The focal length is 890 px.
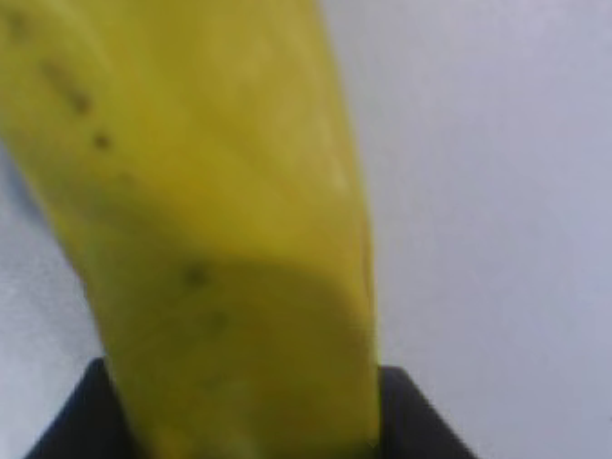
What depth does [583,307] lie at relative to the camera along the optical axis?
147mm

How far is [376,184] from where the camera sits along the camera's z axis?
0.13 metres

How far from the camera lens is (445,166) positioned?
13.1cm

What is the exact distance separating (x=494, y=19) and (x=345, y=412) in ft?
0.19

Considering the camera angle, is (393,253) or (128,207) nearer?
(128,207)

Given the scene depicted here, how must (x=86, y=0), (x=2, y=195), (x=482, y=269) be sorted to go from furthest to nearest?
(x=482, y=269)
(x=2, y=195)
(x=86, y=0)

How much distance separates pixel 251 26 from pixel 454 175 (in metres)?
0.06

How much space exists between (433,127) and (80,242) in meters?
0.06

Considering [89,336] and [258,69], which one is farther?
[89,336]

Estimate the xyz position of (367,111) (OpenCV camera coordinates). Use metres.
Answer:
(0.009, -0.016, 0.124)

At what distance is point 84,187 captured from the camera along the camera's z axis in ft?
0.25

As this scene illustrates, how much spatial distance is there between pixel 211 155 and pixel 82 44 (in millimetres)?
14

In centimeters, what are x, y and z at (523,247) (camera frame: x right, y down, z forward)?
(3.3, 0.3, 14.0)

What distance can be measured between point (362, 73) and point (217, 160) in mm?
51

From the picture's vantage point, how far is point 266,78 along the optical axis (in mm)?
75

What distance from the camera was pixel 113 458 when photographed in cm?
9.2

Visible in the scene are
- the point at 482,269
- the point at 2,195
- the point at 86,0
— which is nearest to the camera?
the point at 86,0

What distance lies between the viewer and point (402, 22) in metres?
0.12

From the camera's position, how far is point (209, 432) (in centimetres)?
9.0

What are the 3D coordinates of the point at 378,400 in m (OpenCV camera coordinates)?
(0.008, 0.019, 0.103)

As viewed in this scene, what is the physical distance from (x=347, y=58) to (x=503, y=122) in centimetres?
2.5

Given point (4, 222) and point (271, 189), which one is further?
point (4, 222)

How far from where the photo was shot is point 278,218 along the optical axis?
7.9 centimetres
